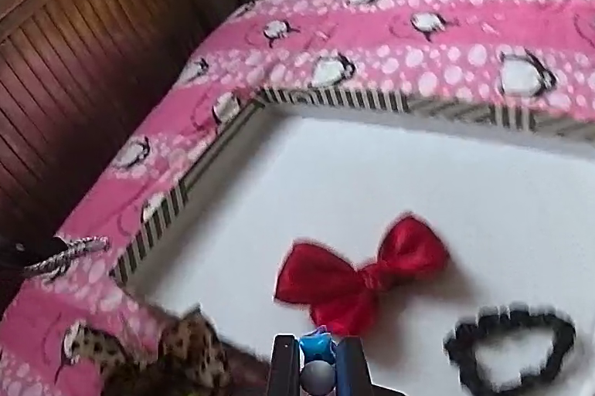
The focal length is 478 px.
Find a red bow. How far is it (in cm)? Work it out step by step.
Location: (360, 273)
Edges: (275, 301), (449, 258)
Span in the image = √((449 − 275)² + (301 − 258)²) = 179 px
Actual span ≈ 11.1 cm
Depth = focal length × actual span / span in the image = 478 × 11.1 / 179 = 29.6 cm
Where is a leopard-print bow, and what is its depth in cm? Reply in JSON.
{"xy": [191, 354], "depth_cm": 27.2}
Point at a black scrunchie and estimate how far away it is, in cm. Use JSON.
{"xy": [507, 350], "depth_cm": 24.6}
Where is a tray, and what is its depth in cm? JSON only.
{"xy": [379, 177], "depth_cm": 36.2}
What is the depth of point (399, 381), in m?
0.257
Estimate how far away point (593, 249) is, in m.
0.264
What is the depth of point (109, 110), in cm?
64.5
